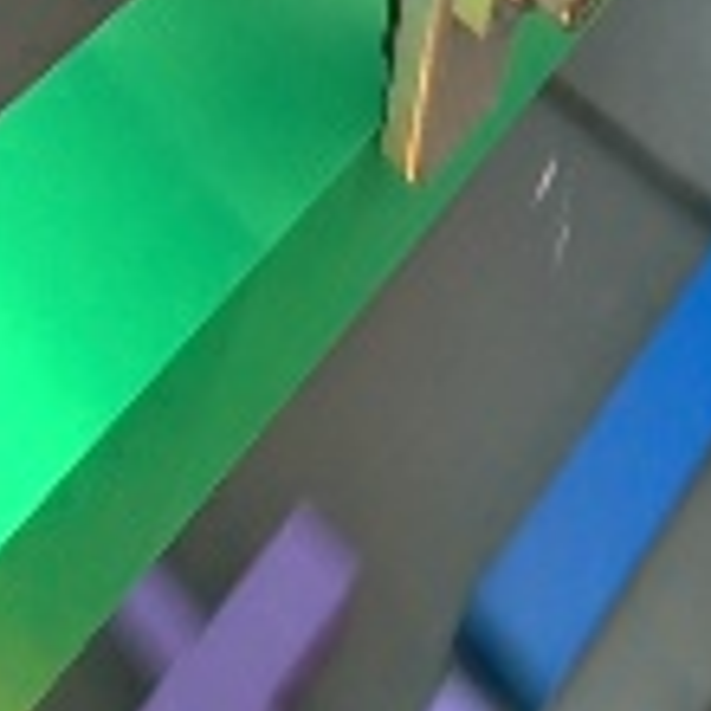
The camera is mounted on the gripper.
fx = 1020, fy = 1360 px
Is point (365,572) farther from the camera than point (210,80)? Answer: Yes
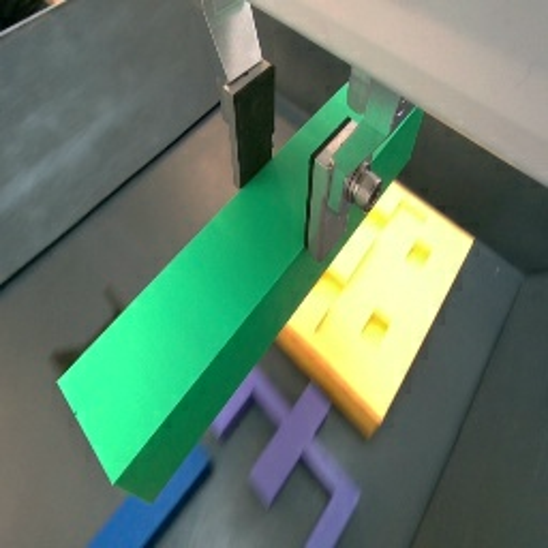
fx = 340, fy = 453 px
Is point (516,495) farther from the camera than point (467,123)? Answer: Yes
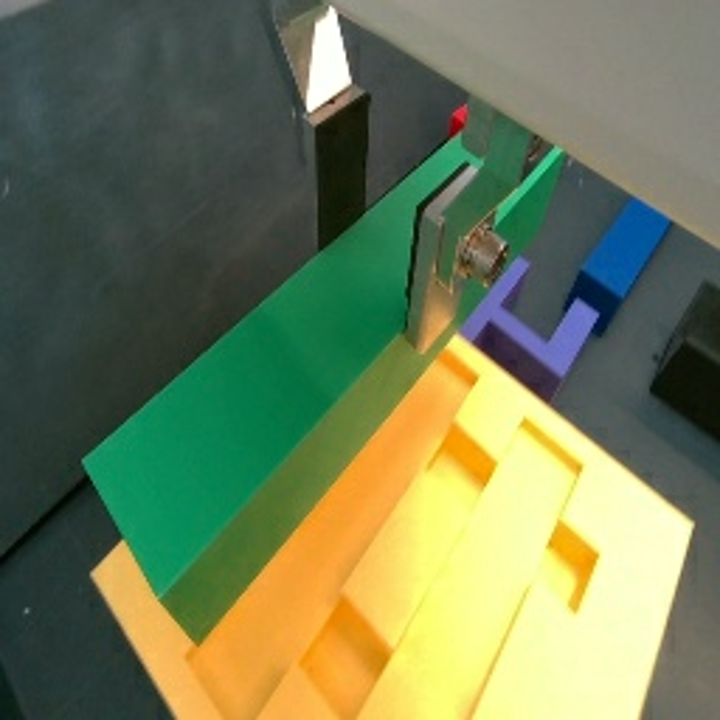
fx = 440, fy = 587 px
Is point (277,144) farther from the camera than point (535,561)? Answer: Yes
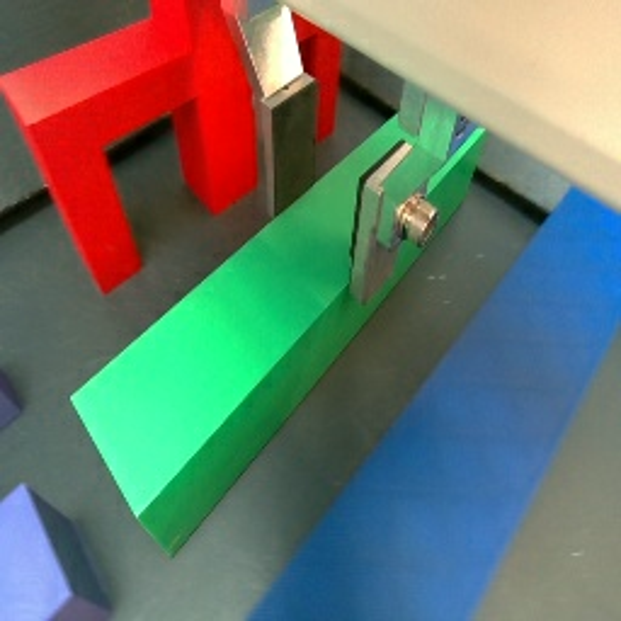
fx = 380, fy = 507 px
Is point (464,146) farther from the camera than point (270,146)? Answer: Yes
